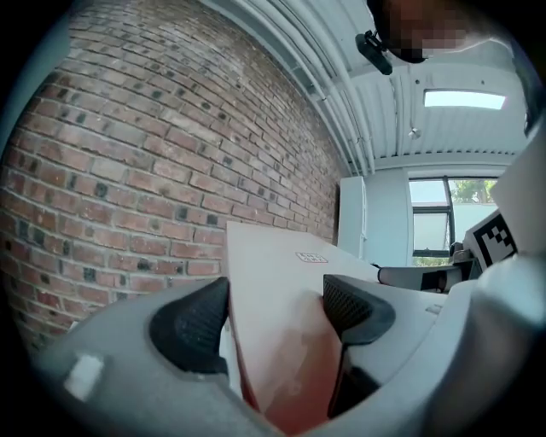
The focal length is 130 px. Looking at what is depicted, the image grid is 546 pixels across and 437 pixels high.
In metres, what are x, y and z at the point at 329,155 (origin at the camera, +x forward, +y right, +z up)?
(1.350, 0.650, 0.725)

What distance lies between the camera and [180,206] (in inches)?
13.70

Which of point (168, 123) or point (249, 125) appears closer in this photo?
point (168, 123)

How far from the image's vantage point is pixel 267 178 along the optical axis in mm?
621

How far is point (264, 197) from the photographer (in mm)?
612

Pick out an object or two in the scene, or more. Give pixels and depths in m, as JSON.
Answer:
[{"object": "folder", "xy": [277, 316], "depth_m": 0.070}]

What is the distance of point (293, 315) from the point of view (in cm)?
7.2

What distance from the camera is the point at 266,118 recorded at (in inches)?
23.84

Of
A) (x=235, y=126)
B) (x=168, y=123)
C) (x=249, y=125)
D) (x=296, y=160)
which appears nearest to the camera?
(x=168, y=123)

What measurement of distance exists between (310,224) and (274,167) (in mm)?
527

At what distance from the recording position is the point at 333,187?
141.3cm

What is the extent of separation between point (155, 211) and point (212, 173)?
0.22m

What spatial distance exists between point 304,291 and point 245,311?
5.2cm

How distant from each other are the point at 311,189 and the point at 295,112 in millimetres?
623

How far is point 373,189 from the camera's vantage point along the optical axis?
2.14 m

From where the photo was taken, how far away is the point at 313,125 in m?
1.05

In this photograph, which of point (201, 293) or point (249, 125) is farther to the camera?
point (249, 125)

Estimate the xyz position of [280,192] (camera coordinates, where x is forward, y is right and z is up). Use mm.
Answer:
(694, 34, 139)
